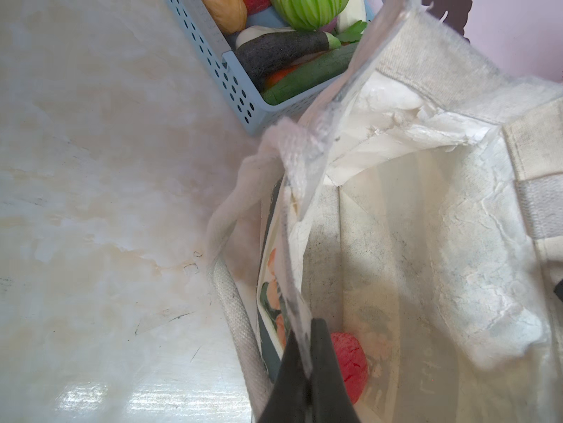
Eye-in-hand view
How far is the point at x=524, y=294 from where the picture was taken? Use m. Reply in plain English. In camera coordinates, the point at x=524, y=294 has a depth of 0.166 m.
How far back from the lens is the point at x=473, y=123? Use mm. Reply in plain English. Along the camera's viewing axis, the point at x=473, y=123 is 131 mm out.
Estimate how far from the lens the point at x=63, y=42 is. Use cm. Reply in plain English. The camera is separated from the point at x=63, y=42 by 24.8 cm.
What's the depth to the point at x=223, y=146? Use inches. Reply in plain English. The point at x=223, y=146 is at a depth of 11.5 in.
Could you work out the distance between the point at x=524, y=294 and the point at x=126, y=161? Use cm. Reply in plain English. In the real scene, the point at x=524, y=294 and the point at x=126, y=161 are separated by 37.0 cm, point to point.
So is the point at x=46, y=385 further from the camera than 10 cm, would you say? yes
